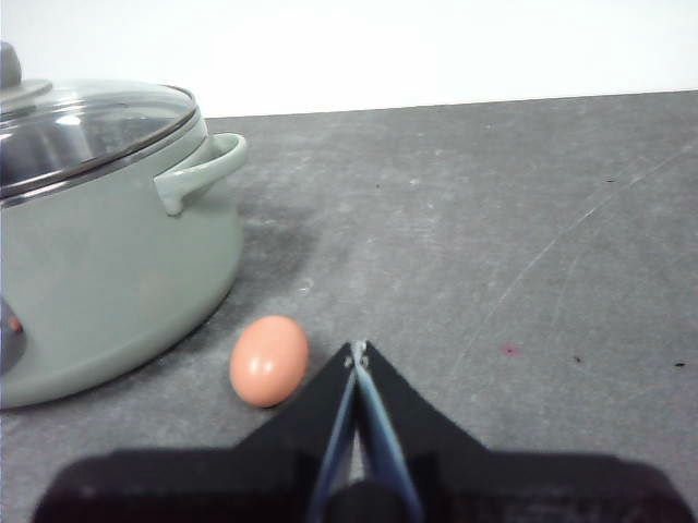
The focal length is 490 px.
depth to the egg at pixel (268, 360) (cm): 26.8
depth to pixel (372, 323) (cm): 33.5
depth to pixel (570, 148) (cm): 54.3
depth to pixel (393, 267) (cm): 38.8
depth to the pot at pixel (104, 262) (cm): 26.5
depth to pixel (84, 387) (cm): 28.8
